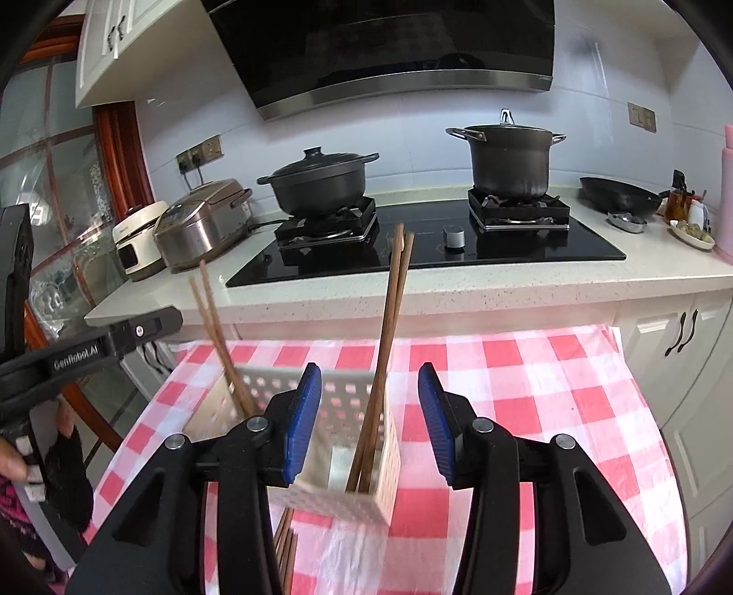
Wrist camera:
Estimate how far the spot at column 539, row 398 lies from the spot at column 339, row 219 in the physical scene. [inches]
20.1

Say how far the spot at column 497, row 170 is from the spot at column 307, row 354. [inches]
20.3

How far into the scene is the spot at column 275, row 301, counting from the camera, in inches?
17.1

